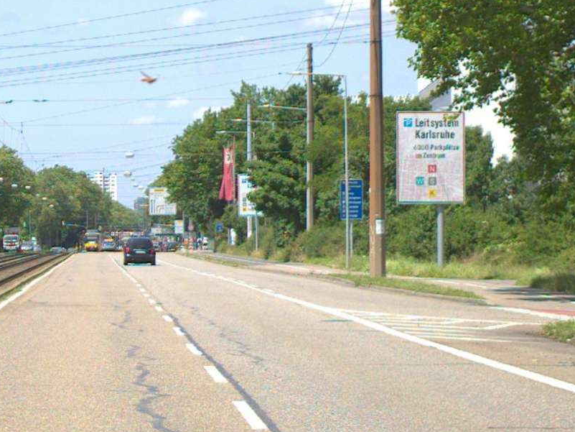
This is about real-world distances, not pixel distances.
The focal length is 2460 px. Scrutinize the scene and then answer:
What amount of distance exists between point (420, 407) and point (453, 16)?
3269 centimetres

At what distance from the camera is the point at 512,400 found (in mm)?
23128

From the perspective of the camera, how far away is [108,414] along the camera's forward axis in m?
20.4

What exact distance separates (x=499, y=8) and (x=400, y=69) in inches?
779

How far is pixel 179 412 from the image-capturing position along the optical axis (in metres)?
21.1

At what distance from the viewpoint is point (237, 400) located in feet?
74.1

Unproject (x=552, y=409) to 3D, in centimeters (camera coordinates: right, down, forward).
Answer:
(234, 170, 2191)

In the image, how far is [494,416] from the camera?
21.1m

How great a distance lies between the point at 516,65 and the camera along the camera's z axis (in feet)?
204

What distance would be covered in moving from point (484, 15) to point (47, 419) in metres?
34.8

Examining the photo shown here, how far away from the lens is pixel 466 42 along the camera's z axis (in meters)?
58.0

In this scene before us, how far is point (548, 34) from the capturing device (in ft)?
217

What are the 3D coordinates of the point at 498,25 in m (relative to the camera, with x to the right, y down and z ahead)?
(5.07, -4.54, 59.76)

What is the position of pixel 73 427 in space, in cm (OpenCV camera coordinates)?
(-168, 165, 1932)

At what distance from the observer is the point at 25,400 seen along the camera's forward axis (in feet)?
72.5
